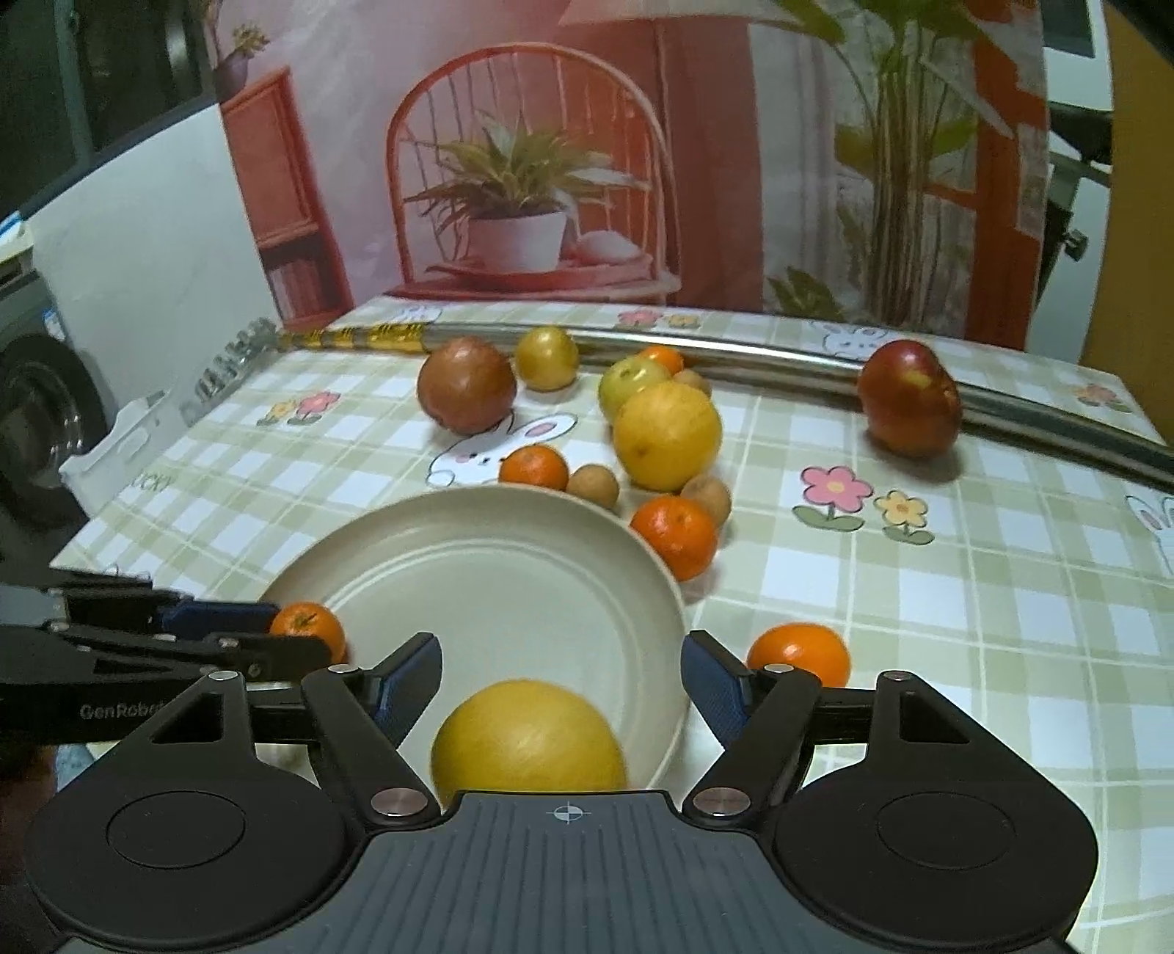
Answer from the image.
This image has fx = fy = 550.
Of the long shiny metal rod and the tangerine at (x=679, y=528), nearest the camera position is the tangerine.
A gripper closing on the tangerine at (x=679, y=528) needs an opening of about 0.04 m.
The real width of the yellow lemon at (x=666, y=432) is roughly 0.06 m.
